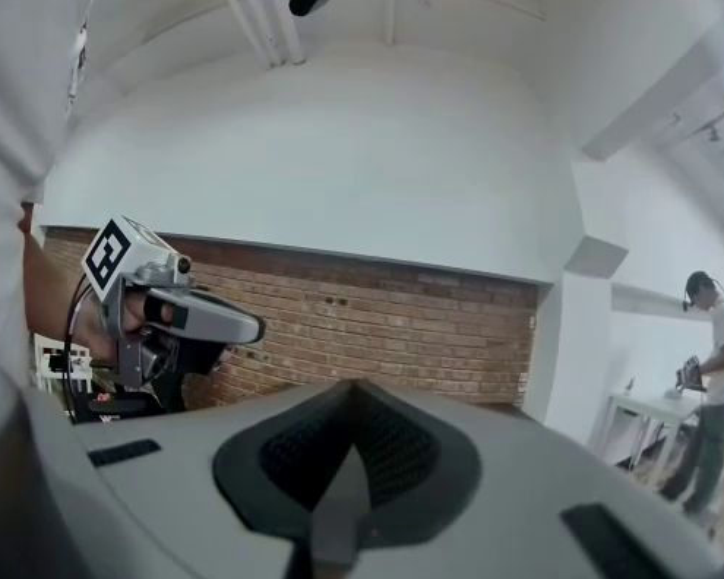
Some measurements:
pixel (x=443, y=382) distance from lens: 1.061 metres.
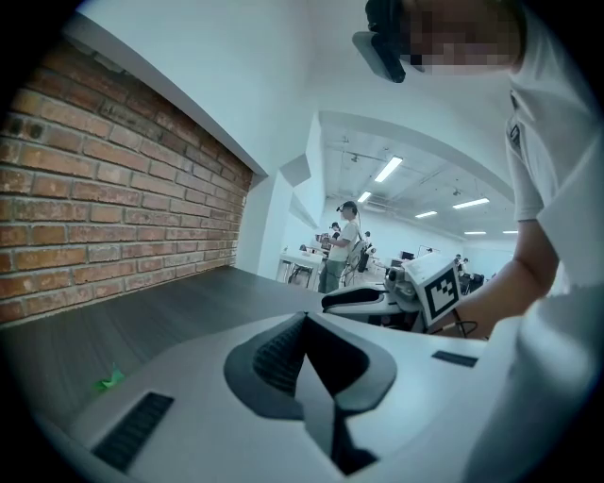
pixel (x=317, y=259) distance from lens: 2.035 metres.
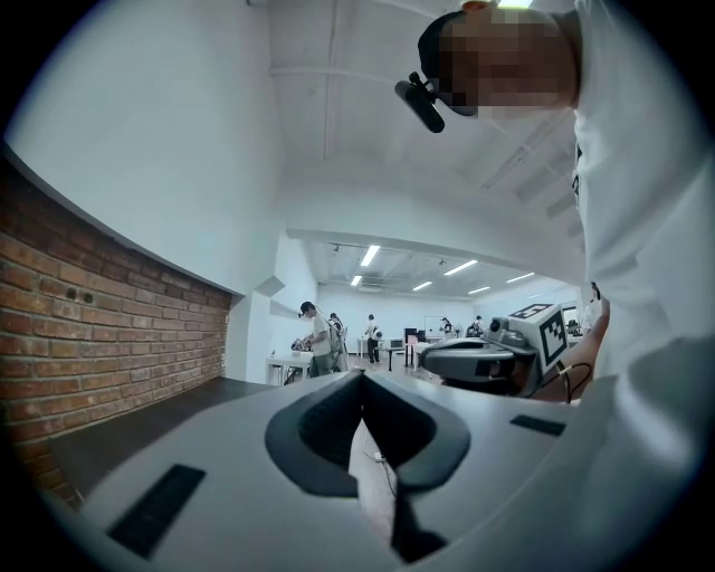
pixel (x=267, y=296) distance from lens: 1.595 metres.
